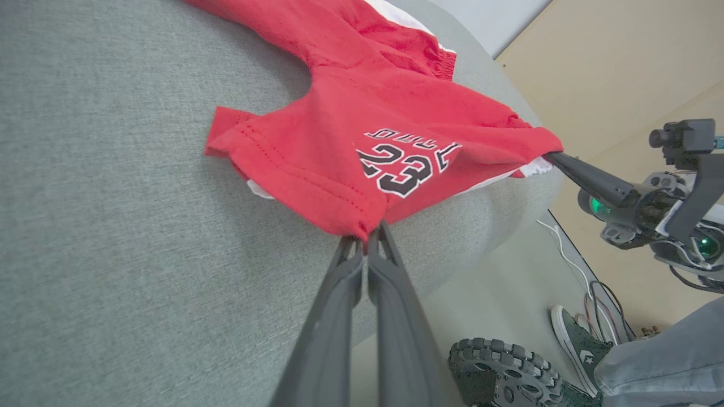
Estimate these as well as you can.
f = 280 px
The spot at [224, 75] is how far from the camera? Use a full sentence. Measured from the camera, the spot at [224, 75] is 19.1 cm away.
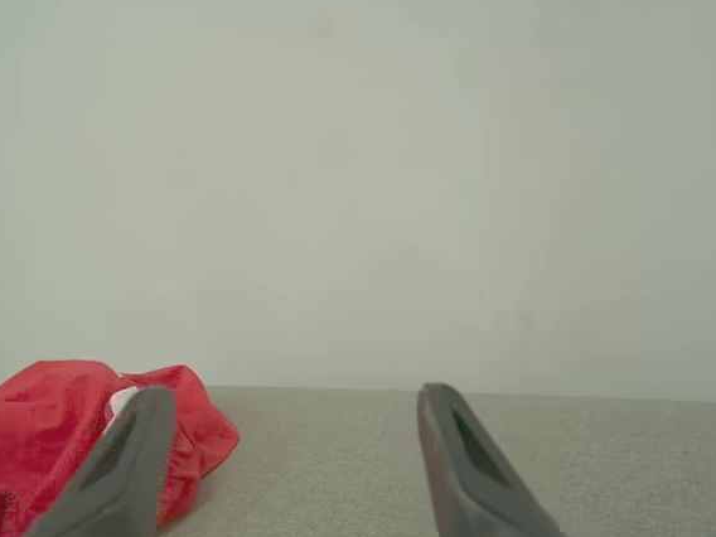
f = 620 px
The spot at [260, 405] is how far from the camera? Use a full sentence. Measured from the camera, the spot at [260, 405] is 49.3 cm away.
